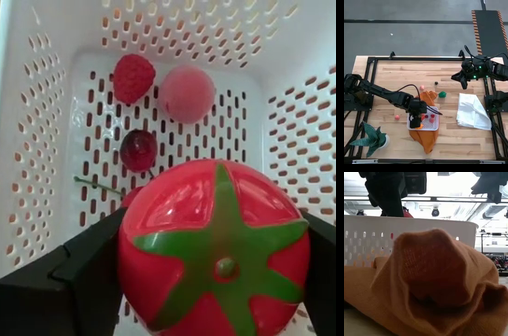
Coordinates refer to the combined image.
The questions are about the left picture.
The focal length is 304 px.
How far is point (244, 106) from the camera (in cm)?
20.6
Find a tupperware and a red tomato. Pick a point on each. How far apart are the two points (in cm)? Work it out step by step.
Tupperware: pixel (33, 140), depth ~ 12.4 cm
Red tomato: pixel (211, 247), depth ~ 7.4 cm
Difference in the image plane ~ 7.5 cm
Depth difference = 12.4 - 7.4 = 5.0 cm
Distance = sqrt(difference in the image plane**2 + depth difference**2) = sqrt(7.5**2 + 5.0**2) = 9.0 cm
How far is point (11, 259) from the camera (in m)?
0.107
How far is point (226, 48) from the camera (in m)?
0.180
